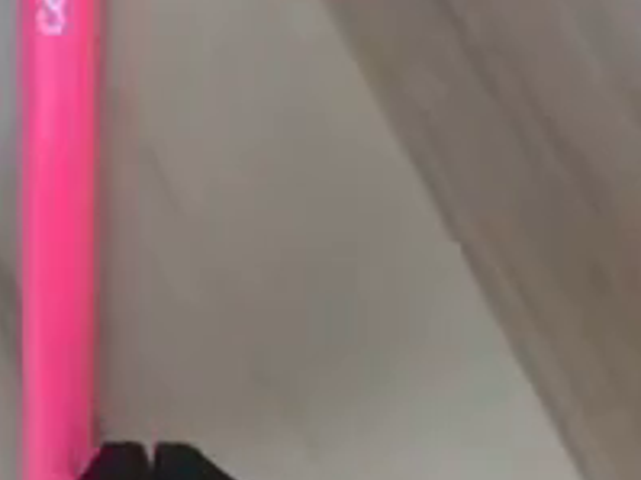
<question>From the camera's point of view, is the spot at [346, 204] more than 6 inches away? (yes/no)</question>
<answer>no</answer>
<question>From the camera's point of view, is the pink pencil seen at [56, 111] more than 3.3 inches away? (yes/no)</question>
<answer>yes</answer>
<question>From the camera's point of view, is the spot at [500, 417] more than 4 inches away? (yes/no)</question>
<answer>yes</answer>
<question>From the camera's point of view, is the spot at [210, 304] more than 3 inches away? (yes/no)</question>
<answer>yes</answer>
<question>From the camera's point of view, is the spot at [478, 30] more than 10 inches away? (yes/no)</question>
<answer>no</answer>
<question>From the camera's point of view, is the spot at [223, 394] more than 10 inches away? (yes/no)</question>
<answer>no</answer>
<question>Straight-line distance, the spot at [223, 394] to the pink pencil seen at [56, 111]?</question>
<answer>1.5 inches</answer>
